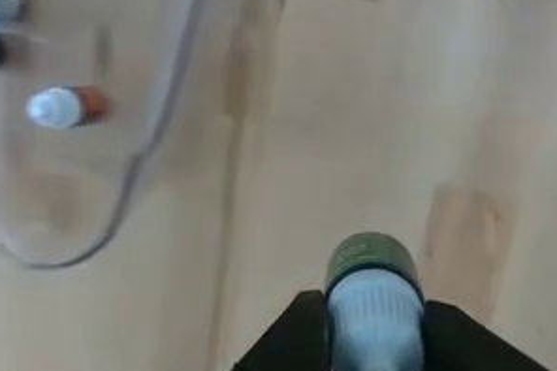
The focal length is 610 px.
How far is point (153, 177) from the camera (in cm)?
30.6
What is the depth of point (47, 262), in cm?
31.9
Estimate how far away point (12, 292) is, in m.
0.324
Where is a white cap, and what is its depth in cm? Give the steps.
Pixel: (53, 106)
Edge pixels: (27, 108), (83, 108)
Apparent span = 83 − 27 = 56 px
Actual span ≈ 2.3 cm
Depth = focal length × actual span ÷ apparent span = 610 × 2.3 ÷ 56 = 25.1 cm
